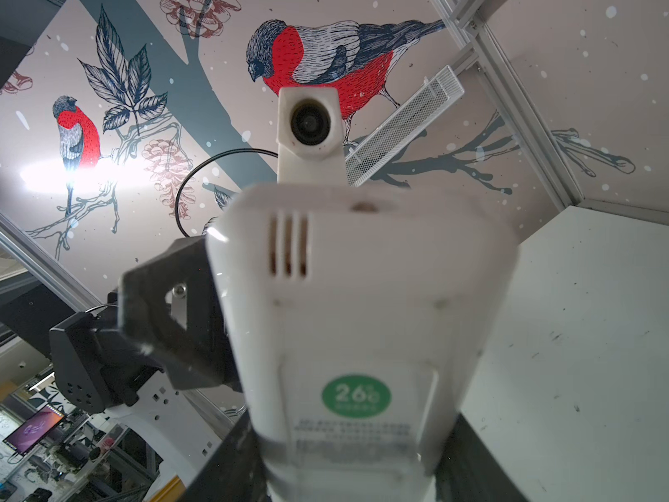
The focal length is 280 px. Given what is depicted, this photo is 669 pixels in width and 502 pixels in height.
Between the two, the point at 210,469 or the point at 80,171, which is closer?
the point at 210,469

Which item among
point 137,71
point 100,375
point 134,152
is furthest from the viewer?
point 134,152

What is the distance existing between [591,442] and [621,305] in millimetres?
175

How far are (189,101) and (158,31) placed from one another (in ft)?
0.425

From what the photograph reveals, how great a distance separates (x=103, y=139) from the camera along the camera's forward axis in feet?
2.129

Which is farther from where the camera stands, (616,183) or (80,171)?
(80,171)

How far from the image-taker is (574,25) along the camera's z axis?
365mm

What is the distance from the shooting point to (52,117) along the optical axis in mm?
643

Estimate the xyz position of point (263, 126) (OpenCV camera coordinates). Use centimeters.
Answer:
(-15.2, -25.2, 61.7)

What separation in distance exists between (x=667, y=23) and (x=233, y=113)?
666mm

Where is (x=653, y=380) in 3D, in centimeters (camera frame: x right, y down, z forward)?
(32.5, 12.4, 26.8)

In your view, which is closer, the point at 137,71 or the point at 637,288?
the point at 637,288

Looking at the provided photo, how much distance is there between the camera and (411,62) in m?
0.559

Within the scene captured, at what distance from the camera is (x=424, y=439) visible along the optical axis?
0.210ft

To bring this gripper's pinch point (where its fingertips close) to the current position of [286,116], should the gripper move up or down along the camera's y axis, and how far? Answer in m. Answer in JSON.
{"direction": "up", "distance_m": 0.112}

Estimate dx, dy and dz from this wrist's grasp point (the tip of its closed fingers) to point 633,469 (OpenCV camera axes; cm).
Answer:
(26.2, 13.4, 14.2)

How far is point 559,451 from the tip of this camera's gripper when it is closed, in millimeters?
336

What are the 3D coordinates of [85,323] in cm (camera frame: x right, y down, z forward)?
(-25.7, 7.1, 31.1)

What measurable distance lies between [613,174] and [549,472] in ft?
1.525

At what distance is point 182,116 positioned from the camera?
624 mm

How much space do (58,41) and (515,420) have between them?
40.07 inches

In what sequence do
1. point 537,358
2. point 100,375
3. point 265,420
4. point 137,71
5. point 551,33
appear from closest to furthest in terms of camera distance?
point 265,420 < point 100,375 < point 537,358 < point 551,33 < point 137,71

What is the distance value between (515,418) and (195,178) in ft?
2.349

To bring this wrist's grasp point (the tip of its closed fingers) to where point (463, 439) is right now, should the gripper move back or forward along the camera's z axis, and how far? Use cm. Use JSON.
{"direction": "back", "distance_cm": 2.5}

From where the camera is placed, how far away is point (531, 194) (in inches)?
23.85

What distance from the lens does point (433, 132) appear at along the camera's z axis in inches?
23.25

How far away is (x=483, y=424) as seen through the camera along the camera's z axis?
0.364 m
